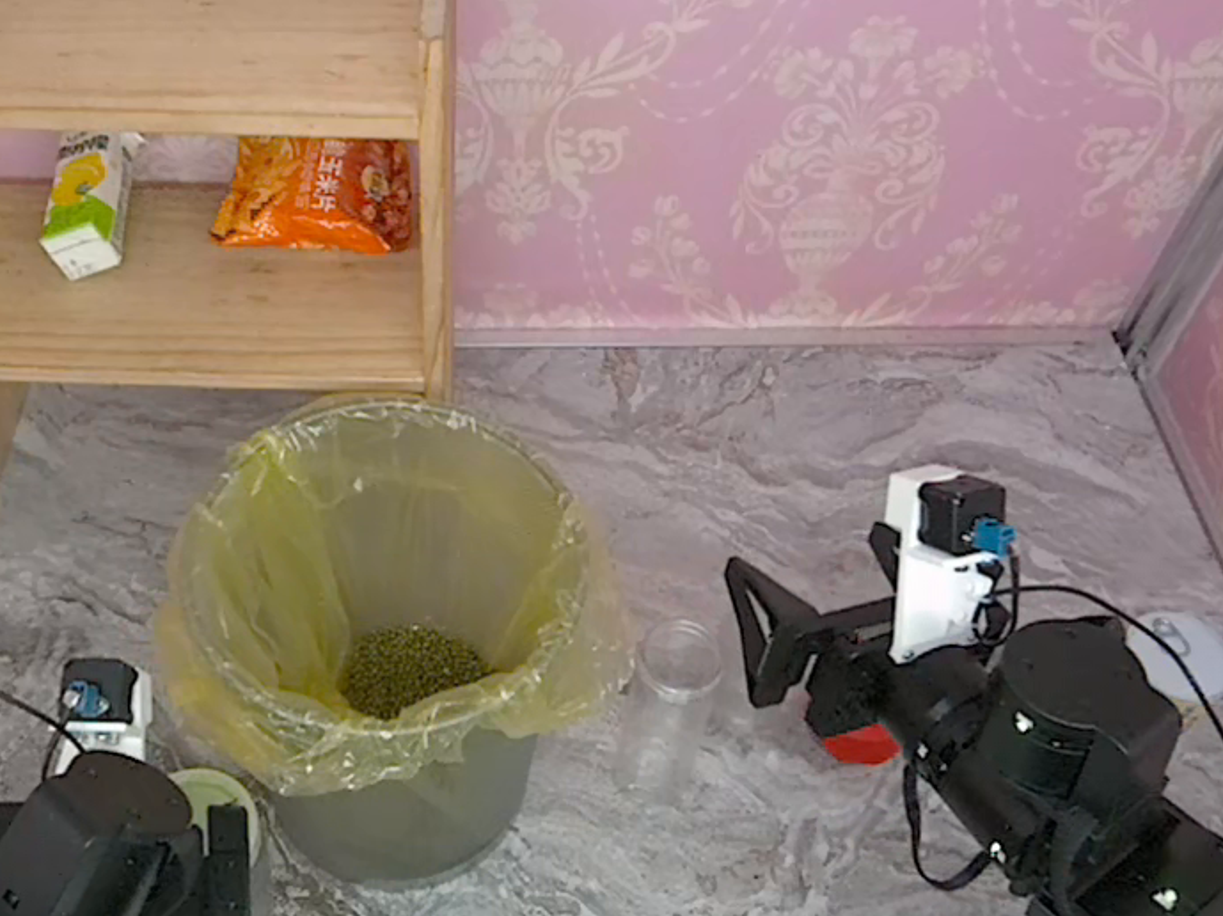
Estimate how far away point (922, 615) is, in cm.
63.5
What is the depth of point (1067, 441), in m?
1.154
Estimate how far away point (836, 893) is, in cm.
90.0
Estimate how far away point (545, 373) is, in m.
1.210
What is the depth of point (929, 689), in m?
0.636
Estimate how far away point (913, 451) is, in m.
1.149
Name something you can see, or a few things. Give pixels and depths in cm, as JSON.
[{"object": "green white carton box", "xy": [84, 229], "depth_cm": 94.2}]
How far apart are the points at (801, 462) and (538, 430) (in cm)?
22.9
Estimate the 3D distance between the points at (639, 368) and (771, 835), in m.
0.454
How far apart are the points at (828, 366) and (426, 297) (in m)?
0.520
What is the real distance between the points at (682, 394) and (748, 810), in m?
0.401
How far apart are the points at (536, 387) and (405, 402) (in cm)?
39.7
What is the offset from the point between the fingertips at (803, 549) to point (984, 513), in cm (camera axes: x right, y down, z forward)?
4.7, -2.5, -13.2
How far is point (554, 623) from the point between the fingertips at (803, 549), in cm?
14.7
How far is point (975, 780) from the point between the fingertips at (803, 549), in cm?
17.0
